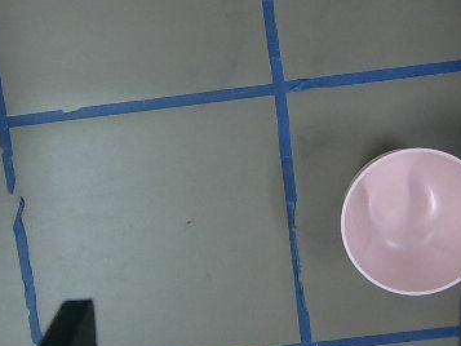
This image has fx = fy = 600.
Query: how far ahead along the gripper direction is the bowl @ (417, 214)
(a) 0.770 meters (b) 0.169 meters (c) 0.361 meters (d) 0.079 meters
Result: c
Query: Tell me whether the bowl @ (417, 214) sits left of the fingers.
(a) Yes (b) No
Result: b
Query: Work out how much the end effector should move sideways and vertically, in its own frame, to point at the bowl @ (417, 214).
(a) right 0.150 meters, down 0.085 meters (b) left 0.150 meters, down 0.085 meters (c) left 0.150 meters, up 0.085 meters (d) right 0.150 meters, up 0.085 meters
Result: a
